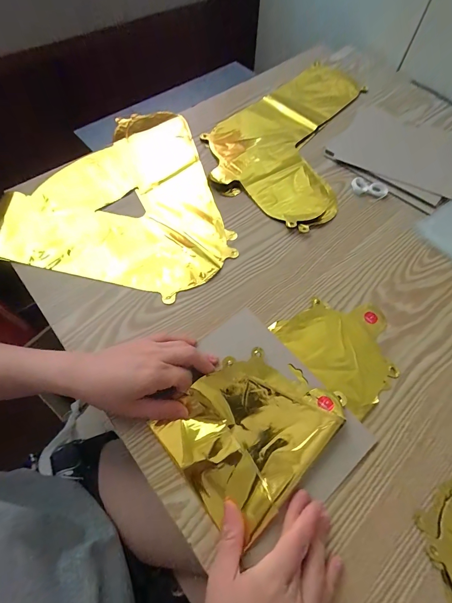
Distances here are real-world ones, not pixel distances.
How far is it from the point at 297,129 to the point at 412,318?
37.5 centimetres

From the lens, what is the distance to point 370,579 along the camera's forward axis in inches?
9.69

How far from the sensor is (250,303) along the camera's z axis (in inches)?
14.40

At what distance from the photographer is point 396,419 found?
0.31m

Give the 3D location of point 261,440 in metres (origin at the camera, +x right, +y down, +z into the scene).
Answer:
(0.034, 0.133, 0.285)

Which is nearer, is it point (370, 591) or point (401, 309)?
point (370, 591)

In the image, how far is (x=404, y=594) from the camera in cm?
24.2

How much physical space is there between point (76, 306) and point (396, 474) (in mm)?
384

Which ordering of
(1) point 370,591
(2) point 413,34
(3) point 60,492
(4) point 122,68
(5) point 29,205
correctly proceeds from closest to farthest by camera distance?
(1) point 370,591 < (3) point 60,492 < (5) point 29,205 < (4) point 122,68 < (2) point 413,34

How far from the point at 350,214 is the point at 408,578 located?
0.41m

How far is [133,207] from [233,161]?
17.8 cm

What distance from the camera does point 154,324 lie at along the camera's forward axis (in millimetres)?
346

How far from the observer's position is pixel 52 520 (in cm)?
29.4

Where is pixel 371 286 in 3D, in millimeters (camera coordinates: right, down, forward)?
(188, -19, 383)

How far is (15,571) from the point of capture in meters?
0.22

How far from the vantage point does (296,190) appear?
45.8 cm

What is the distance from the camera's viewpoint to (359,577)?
9.69 inches

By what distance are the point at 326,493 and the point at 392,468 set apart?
0.07 metres

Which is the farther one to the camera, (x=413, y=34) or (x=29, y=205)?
(x=413, y=34)

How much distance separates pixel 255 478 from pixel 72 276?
1.022 feet

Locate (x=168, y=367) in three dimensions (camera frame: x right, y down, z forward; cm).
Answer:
(-5.5, 6.2, 28.0)

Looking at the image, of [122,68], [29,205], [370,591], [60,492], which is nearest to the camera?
[370,591]

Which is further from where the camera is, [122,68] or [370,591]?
[122,68]
